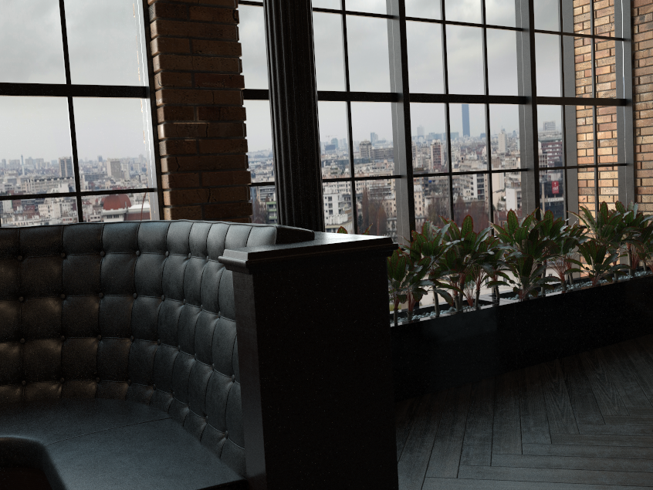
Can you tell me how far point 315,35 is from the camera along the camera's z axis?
14.2ft

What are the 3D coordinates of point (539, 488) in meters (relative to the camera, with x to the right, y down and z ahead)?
(0.89, 1.02, 2.84)

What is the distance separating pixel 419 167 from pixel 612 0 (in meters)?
2.53

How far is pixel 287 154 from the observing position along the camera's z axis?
2.82m

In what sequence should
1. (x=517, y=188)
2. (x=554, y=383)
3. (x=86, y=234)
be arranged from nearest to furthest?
1. (x=86, y=234)
2. (x=554, y=383)
3. (x=517, y=188)

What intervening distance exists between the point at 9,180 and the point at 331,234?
6.82 feet

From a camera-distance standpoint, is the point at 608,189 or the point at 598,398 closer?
the point at 598,398

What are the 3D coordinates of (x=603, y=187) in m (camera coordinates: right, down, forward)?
(2.38, -0.50, 5.78)

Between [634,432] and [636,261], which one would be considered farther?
[636,261]

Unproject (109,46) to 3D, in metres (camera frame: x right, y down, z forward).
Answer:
(-1.16, -1.06, 3.70)

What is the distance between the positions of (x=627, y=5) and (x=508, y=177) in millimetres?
1999

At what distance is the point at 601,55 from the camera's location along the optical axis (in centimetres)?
569

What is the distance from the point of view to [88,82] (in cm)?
365

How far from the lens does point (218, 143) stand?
3.81 m

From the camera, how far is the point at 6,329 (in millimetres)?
2889

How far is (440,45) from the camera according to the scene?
15.8 ft

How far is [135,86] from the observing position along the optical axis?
148 inches

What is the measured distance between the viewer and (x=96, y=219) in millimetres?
3706

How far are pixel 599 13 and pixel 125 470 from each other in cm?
530

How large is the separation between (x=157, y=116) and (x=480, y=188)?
2471 millimetres

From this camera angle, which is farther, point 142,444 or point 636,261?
point 636,261

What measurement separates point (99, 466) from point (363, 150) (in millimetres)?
2926

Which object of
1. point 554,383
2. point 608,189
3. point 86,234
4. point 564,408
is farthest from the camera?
point 608,189
